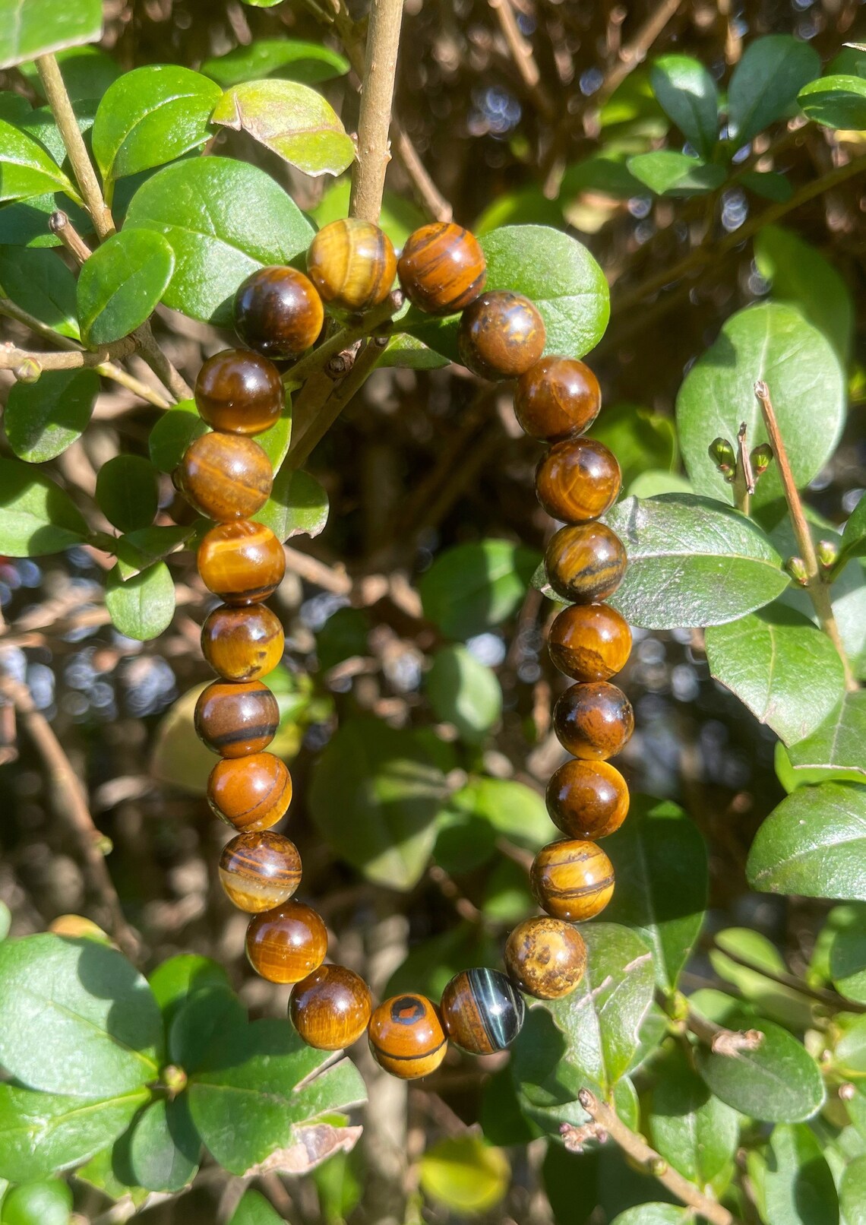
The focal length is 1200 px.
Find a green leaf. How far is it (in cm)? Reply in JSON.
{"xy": [735, 400], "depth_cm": 13.9}
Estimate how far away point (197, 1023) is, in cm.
13.5
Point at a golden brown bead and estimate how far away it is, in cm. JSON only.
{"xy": [352, 264], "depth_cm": 10.5}
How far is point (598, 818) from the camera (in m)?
0.12
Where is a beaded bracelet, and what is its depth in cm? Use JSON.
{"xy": [261, 642], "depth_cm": 11.5}
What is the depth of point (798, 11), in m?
0.19
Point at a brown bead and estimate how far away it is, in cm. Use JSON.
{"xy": [442, 268], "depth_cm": 10.6}
